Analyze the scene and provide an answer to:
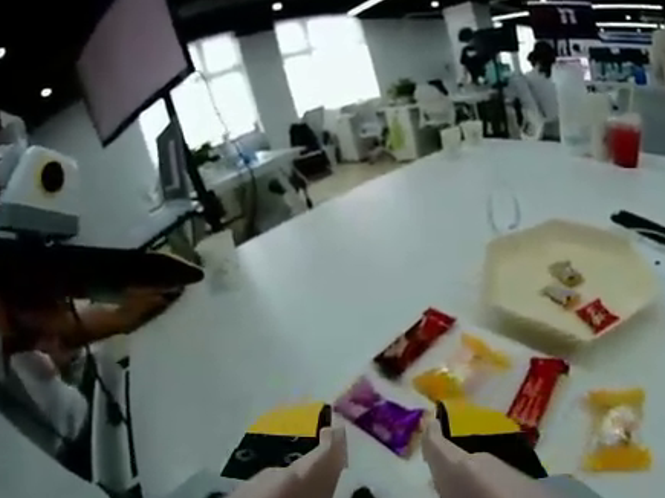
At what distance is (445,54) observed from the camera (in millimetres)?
5818

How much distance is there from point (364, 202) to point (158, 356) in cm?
54.0

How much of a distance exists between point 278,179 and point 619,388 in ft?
7.450

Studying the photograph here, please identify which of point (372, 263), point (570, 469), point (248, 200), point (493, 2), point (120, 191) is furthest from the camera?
point (493, 2)

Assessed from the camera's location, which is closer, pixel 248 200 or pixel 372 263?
pixel 372 263

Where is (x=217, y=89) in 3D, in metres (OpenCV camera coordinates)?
(-1.798, -2.356, 4.224)

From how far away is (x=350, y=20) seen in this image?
4.842 m

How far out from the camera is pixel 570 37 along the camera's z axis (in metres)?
1.679

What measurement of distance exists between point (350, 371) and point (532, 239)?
282 mm

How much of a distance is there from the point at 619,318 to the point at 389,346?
231 millimetres

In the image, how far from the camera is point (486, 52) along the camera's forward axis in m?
3.031

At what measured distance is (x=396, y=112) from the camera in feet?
12.318

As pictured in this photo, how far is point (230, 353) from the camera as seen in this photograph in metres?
0.390

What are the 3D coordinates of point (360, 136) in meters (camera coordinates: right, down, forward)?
(0.377, -1.686, 4.644)

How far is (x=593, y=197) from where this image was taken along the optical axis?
0.436 m

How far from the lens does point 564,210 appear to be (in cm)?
43.5

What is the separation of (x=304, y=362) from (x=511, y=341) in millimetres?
215

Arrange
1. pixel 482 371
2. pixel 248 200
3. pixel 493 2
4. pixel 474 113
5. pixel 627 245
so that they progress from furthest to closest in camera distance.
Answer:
pixel 493 2, pixel 474 113, pixel 248 200, pixel 627 245, pixel 482 371

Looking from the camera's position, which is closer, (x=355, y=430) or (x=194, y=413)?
(x=355, y=430)

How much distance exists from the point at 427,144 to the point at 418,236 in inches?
144.23

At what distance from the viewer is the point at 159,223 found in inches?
32.55

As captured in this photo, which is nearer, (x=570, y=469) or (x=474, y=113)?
(x=570, y=469)

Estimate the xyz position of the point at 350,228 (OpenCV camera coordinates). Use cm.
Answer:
(3.5, -4.0, 62.9)
